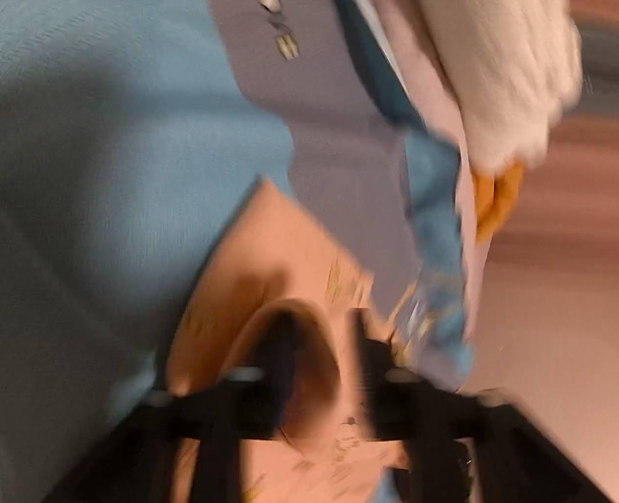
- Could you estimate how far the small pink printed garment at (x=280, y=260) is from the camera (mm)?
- Approx. 157 mm.
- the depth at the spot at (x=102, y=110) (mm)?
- Approx. 78 mm.
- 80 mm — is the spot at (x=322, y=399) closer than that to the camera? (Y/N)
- N.
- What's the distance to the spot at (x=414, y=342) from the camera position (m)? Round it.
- Approx. 0.45 m.
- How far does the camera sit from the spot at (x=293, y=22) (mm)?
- Approx. 154 mm.
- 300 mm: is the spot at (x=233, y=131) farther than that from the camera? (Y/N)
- N.
